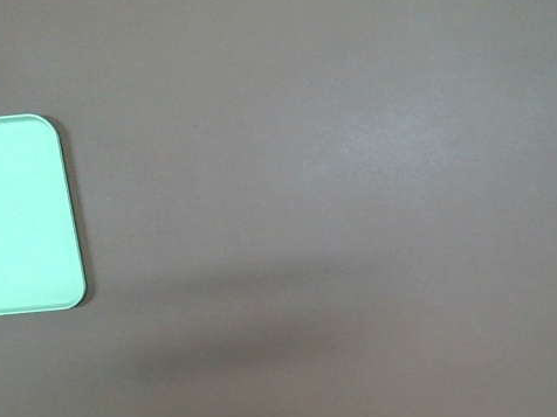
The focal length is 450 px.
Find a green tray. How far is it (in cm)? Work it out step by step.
Location: (13, 250)
Edge pixels: (0, 116), (17, 312)
Span in the image = √((17 - 0)² + (312 - 116)²) = 197 px
Physical span ≈ 26.8 cm
Distance from the camera = focal length · physical span / span in the image = 450 · 26.8 / 197 = 61.2 cm
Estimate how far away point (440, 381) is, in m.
0.651
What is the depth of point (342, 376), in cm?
65.2
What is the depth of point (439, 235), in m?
0.614
